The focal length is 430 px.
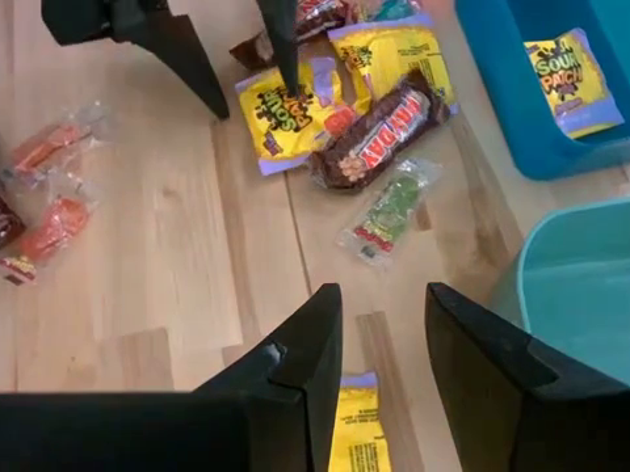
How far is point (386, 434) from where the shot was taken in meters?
0.242

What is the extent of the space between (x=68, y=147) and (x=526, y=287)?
1.024 feet

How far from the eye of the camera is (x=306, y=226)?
0.919 ft

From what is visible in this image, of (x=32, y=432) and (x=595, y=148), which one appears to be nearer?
(x=32, y=432)

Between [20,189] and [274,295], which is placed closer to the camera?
[274,295]

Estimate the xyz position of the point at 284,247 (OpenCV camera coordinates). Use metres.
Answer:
(-0.019, 0.007, 0.277)

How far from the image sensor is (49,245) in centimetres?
28.0

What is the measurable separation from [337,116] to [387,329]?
5.67 inches

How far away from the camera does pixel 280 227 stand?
28.1cm

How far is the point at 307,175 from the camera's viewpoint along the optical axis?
0.953ft

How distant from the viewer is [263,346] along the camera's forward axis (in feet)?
0.239

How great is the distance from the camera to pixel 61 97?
31.7 cm

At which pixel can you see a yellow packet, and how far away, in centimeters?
(568, 81), 28.6 centimeters

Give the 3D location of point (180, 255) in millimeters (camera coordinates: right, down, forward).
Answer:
(-84, 12, 280)

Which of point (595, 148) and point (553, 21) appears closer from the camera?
point (595, 148)

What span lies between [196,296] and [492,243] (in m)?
0.190

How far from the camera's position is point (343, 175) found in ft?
0.886
